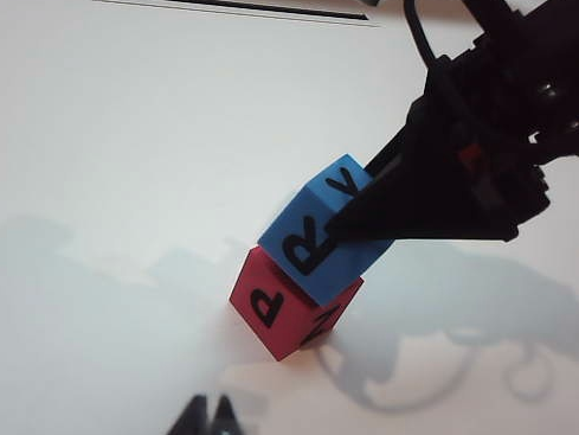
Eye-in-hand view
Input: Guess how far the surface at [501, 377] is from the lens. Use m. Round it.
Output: Around 0.38 metres.
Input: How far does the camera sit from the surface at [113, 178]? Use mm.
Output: Looks like 397 millimetres.
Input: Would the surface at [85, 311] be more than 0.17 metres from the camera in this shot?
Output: Yep
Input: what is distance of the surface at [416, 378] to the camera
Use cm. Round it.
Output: That's 36 centimetres.
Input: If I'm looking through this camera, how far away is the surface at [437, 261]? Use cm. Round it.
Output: About 45 centimetres.
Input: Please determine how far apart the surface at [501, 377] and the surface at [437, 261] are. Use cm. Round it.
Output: It's about 10 centimetres.
